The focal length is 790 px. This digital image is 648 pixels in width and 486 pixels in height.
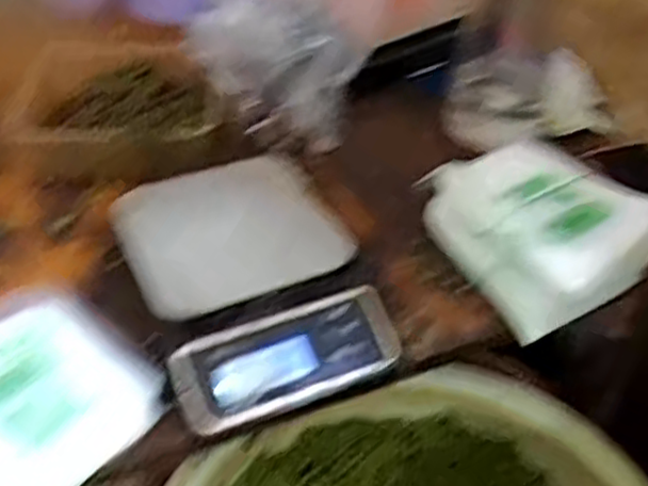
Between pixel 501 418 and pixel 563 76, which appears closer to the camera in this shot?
pixel 501 418

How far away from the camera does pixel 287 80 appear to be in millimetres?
705

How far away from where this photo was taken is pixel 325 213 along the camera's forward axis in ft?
1.96

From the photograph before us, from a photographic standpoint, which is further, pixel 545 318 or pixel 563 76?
pixel 563 76

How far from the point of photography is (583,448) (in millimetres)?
617

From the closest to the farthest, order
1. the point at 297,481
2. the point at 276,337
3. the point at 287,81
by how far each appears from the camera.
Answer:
the point at 276,337
the point at 297,481
the point at 287,81

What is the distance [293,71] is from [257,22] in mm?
53

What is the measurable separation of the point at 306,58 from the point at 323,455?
0.34m

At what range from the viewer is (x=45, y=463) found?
479 mm

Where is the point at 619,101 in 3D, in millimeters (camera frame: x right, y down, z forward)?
(275, -131, 729)

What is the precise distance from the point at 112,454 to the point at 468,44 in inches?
18.12

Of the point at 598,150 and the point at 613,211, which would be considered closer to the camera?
the point at 613,211

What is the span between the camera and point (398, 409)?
672 mm

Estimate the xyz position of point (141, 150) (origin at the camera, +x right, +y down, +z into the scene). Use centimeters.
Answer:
(-14.7, -7.4, 64.3)

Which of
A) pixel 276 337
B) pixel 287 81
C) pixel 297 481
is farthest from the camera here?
pixel 287 81

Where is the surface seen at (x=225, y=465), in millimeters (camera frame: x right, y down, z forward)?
(-74, 166, 595)

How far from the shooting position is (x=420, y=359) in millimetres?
560

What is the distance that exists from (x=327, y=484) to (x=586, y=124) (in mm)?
425

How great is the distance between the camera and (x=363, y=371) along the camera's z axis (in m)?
0.54

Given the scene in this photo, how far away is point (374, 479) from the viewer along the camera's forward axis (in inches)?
24.87

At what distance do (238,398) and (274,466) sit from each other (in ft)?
0.47

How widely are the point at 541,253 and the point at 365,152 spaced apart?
9.27 inches

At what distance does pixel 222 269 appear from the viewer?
54.9 centimetres
